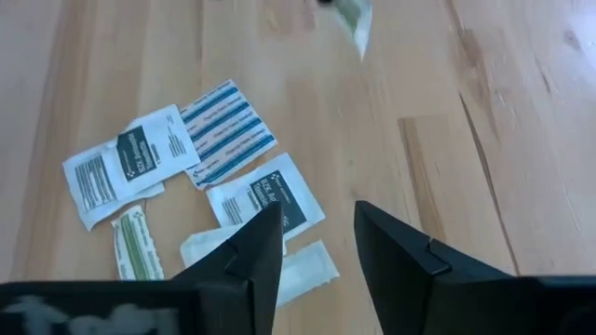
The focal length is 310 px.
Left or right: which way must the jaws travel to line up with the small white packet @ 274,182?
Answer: left
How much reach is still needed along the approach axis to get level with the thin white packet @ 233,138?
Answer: 3.8in
